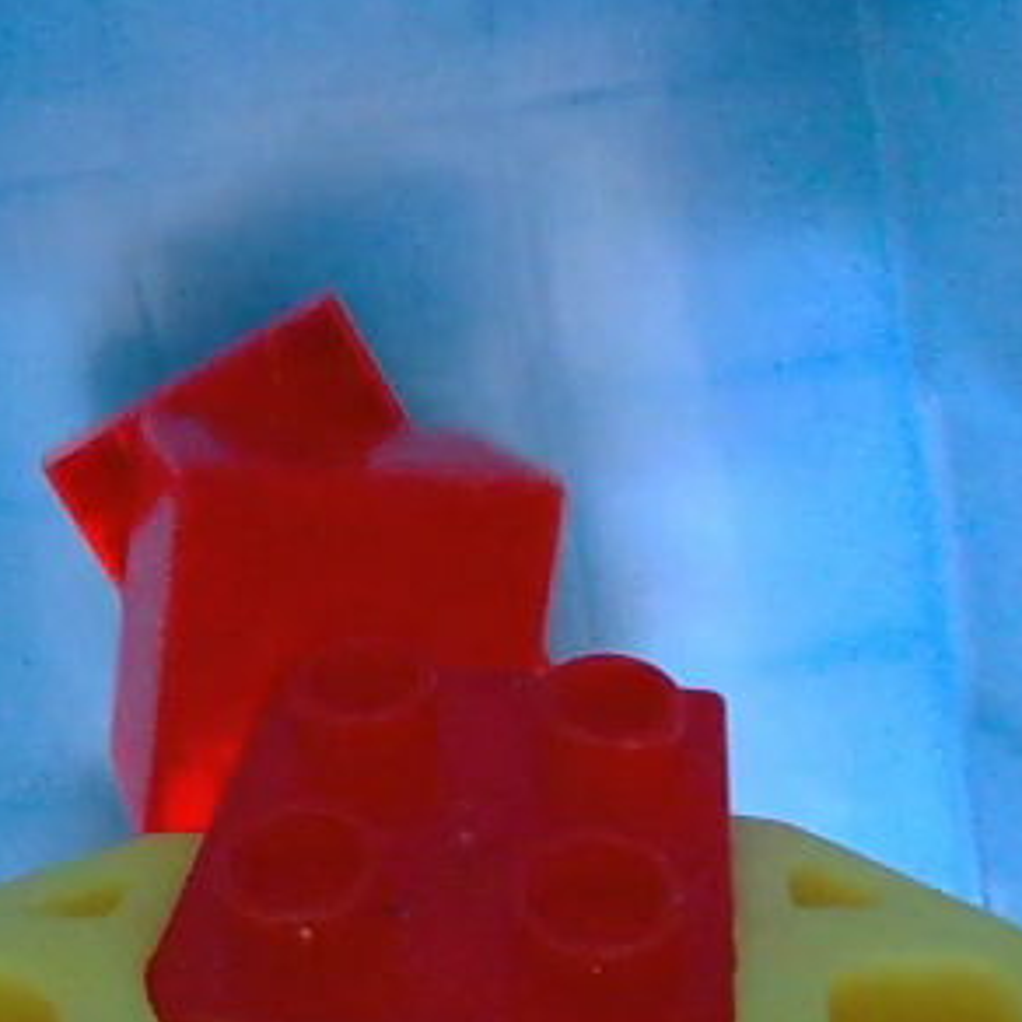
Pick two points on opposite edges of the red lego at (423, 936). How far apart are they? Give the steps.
True size ≈ 3.0 cm
Opposite edges: (166, 936), (729, 936)
Size in pixels = 729 − 166 = 563 px
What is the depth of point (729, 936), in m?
0.07
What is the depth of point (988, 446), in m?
0.14
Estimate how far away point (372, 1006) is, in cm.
6.6
